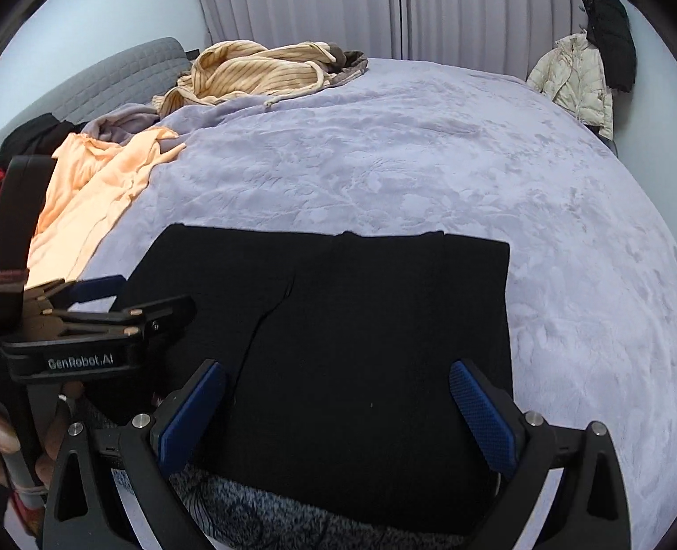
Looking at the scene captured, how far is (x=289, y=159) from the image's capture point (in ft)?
1.093

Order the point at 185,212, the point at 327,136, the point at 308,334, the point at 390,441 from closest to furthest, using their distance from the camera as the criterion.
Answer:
the point at 390,441
the point at 308,334
the point at 185,212
the point at 327,136

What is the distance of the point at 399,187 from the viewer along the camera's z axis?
10.44 inches

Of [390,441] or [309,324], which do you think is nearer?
[390,441]

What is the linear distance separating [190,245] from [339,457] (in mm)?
180

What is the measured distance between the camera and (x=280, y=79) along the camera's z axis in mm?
614

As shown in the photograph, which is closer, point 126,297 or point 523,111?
point 126,297

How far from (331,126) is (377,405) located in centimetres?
40.4

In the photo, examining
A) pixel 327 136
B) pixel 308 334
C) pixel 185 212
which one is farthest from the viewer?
pixel 327 136

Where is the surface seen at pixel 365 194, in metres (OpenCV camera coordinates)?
(0.027, -0.081, 0.264)

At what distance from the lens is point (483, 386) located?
80 mm

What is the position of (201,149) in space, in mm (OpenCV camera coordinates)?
(-249, -232, 417)

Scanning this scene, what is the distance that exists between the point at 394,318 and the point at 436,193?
18.5 cm

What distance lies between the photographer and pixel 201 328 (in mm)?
139

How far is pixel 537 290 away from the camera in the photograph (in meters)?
0.169

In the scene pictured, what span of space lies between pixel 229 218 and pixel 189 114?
0.491 meters

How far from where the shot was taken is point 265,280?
151 millimetres

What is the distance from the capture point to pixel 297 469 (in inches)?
3.44

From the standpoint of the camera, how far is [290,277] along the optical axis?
0.147 metres

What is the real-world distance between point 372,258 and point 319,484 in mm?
112

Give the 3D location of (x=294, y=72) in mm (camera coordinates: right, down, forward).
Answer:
(-125, -587, 622)

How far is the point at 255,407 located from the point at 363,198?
0.214 m

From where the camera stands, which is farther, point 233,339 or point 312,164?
point 312,164
